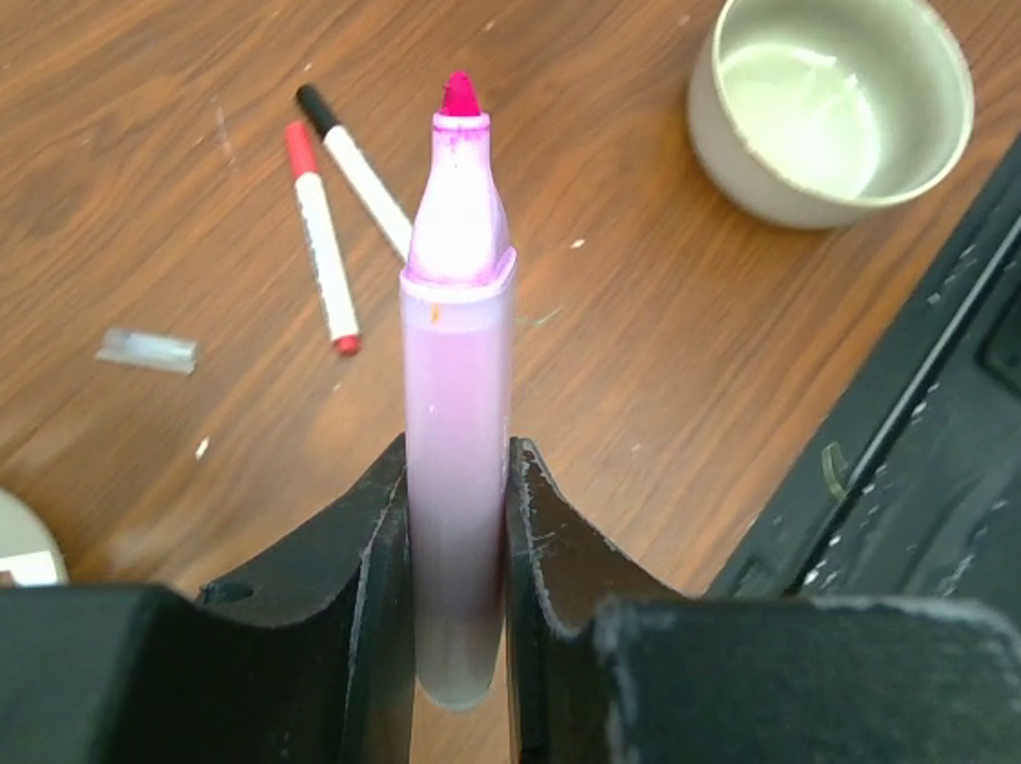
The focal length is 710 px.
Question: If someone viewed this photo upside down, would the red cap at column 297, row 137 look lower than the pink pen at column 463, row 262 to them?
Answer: Yes.

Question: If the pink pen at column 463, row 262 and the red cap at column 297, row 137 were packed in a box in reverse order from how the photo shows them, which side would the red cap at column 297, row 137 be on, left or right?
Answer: Right.

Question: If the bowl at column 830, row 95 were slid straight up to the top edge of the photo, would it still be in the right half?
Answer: Yes.

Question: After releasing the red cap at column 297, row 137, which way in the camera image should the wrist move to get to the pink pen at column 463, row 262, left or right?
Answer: Right.

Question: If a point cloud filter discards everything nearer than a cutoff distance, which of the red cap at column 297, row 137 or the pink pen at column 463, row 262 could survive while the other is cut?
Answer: The red cap.

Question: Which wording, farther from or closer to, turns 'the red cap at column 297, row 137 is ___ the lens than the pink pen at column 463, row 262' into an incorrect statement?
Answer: Closer to.

